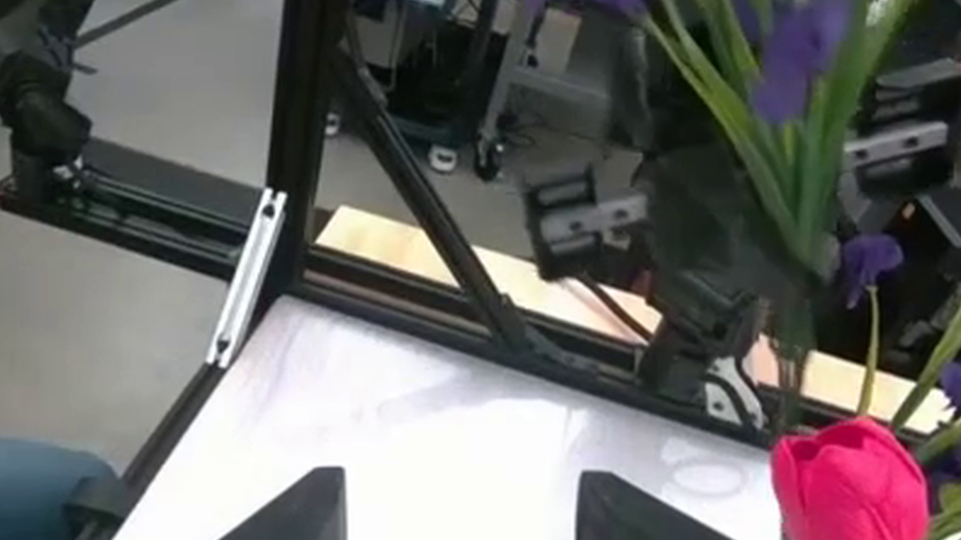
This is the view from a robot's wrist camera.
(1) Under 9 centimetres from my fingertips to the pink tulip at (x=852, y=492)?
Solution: No
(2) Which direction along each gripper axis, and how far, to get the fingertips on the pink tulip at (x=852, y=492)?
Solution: 10.3 centimetres to the right, 4.2 centimetres down and 7.4 centimetres forward
